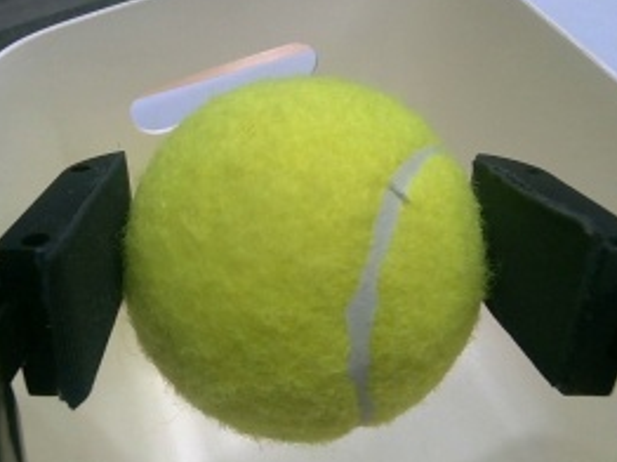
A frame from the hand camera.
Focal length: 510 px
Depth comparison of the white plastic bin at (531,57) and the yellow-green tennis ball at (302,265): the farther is the white plastic bin.
